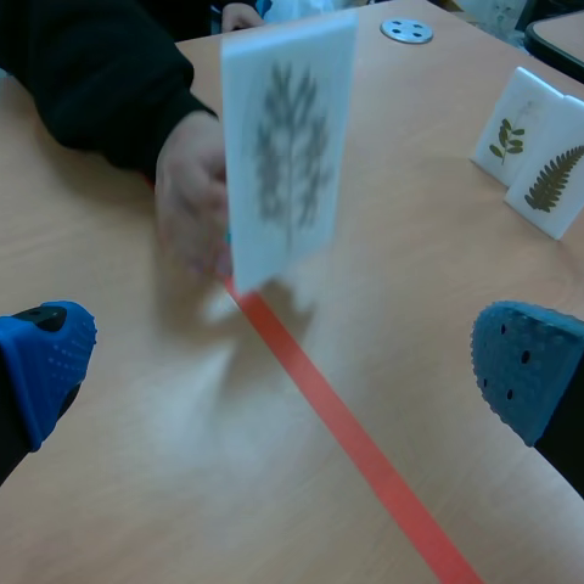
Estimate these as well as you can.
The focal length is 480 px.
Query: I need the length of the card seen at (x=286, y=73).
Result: About 5.6 inches
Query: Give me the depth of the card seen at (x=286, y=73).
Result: About 9.1 inches
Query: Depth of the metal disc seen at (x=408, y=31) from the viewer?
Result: About 24.6 inches
